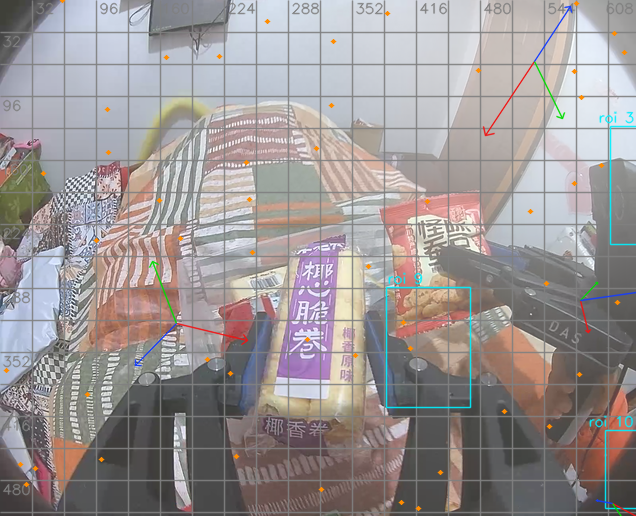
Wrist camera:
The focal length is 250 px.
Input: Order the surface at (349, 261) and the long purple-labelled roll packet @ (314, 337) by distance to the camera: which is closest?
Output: long purple-labelled roll packet @ (314, 337)
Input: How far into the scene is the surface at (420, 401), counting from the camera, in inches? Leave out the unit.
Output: 2.4
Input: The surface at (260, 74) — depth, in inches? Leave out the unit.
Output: 40.5
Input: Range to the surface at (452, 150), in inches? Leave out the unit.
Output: 71.5
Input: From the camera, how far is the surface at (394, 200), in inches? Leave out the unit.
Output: 14.7
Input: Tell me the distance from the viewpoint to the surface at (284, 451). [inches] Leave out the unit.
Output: 5.8
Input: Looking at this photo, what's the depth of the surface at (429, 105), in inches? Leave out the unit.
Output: 62.7
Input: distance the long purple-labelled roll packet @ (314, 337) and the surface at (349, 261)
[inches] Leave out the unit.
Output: 1.8
